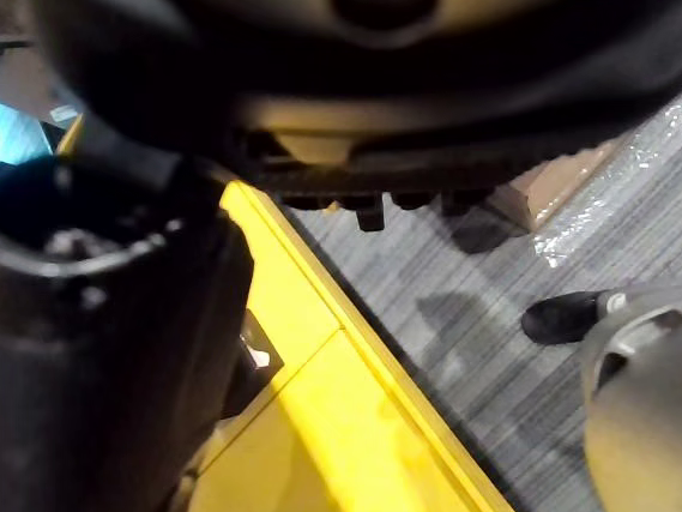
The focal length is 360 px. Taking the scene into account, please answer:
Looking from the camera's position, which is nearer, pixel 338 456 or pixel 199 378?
pixel 199 378

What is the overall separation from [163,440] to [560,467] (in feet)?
2.056

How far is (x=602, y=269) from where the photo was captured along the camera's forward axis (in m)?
0.514

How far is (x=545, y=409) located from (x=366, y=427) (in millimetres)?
311

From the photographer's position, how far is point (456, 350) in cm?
59.2

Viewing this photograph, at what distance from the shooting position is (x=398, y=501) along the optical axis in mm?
364

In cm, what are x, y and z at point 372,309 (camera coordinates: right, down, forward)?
(5.9, 10.3, 66.9)

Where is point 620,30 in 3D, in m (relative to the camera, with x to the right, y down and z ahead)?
(0.033, -0.026, 0.042)

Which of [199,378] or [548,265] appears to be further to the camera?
[548,265]

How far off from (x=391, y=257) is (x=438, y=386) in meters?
0.240

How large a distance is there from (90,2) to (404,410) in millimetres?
401

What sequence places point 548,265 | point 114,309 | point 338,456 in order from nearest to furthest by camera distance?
point 114,309
point 338,456
point 548,265

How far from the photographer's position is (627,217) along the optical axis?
0.508 meters

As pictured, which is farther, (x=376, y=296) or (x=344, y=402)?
(x=376, y=296)

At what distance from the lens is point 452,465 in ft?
1.157

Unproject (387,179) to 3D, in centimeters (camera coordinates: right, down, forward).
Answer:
(0.8, -1.3, 6.2)

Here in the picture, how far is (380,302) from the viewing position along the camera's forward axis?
0.663m

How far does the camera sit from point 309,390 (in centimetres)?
43.8

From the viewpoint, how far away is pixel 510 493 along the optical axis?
527 millimetres

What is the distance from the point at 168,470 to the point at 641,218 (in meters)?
0.639

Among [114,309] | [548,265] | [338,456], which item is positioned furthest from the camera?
[548,265]

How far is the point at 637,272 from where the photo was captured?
496 mm

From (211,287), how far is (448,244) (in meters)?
0.595
